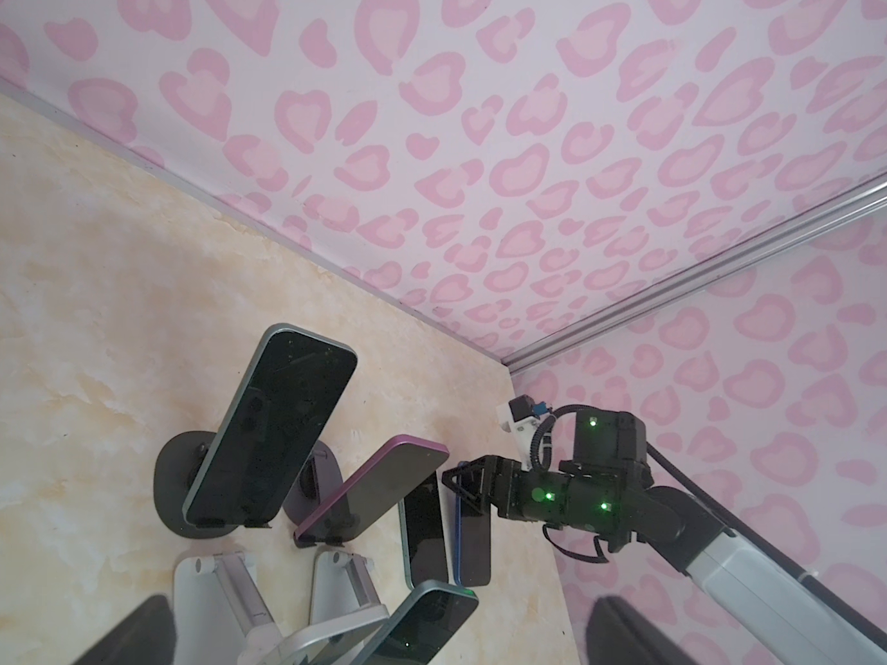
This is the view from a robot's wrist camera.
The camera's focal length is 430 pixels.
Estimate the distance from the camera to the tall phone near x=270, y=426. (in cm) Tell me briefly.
Around 28.5 cm.

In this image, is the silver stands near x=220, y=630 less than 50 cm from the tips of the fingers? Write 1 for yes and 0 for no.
1

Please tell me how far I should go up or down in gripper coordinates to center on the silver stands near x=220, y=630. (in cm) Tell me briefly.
Shift 21.8 cm down.

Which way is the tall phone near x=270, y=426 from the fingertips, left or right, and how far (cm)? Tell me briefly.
Something like 7.0 cm to the left.

